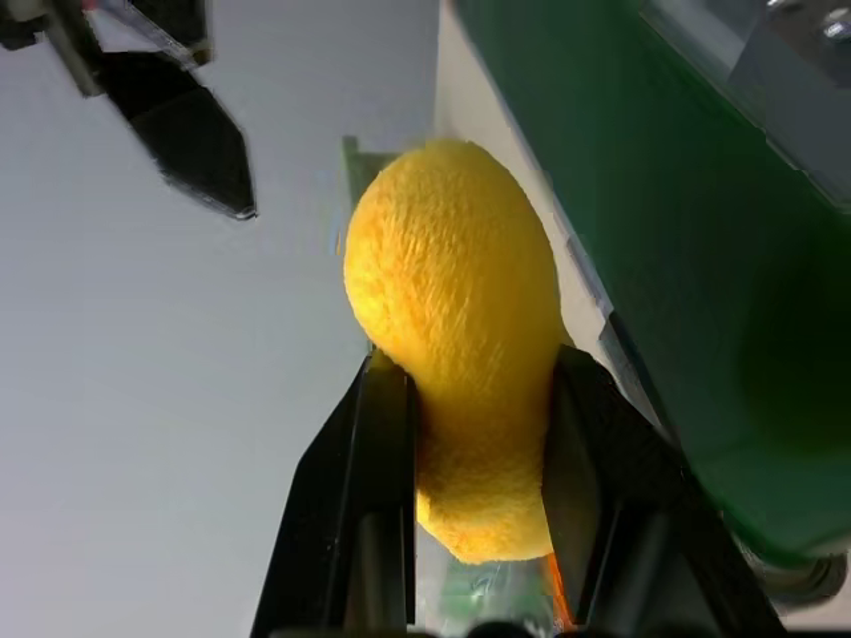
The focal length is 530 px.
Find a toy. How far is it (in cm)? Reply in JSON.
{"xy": [459, 344], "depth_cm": 7.5}
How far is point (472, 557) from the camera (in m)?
0.097
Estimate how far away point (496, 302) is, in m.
0.075
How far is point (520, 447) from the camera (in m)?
0.083
